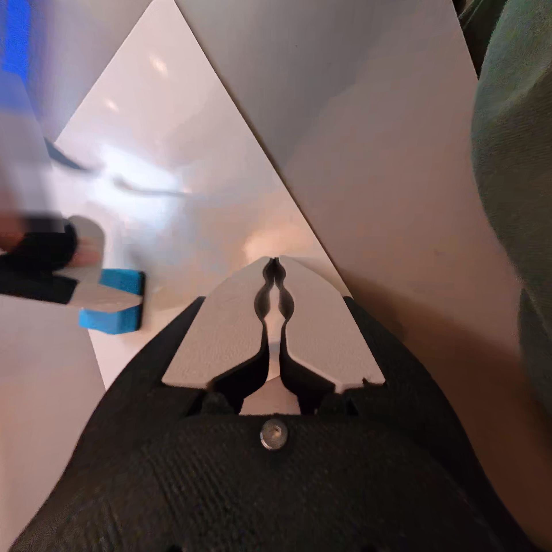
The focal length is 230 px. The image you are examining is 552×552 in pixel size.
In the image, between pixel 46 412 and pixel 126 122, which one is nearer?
pixel 126 122

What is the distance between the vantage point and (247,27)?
16.5cm

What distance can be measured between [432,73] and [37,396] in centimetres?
44.7

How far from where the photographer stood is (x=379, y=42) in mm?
130

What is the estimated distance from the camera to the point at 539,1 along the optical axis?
8.0cm

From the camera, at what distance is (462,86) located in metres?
0.114

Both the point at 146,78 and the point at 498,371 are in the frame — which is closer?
the point at 498,371

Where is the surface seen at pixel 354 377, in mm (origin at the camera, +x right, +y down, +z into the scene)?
(22, 29, 66)

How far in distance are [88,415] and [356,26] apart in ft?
1.220

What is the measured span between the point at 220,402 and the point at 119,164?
246 millimetres

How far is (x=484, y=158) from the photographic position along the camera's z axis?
0.323 feet

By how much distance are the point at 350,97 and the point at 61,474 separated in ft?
1.379

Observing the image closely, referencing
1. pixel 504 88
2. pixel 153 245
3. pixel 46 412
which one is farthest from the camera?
pixel 46 412

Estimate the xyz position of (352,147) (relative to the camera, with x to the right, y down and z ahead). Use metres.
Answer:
(0.045, -0.075, 0.134)

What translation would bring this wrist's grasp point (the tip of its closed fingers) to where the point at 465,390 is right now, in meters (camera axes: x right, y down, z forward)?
(0.091, 0.063, -0.034)

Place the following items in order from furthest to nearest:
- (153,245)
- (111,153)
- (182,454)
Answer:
(111,153) > (153,245) > (182,454)

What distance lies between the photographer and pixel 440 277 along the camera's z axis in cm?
11.6

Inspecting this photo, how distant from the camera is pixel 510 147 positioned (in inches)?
3.55

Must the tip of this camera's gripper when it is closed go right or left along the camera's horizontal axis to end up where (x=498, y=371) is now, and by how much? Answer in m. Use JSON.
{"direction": "right", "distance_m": 0.102}

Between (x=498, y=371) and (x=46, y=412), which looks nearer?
(x=498, y=371)

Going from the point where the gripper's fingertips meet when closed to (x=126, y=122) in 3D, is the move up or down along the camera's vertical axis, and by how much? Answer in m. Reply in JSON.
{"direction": "up", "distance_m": 0.132}

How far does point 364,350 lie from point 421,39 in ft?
0.535

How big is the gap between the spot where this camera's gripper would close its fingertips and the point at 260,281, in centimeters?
4.2

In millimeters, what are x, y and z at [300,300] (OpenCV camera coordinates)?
(10, 10, 94)

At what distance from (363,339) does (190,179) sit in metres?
0.171

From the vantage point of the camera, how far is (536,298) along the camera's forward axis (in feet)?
0.297

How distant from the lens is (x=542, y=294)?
0.086 m
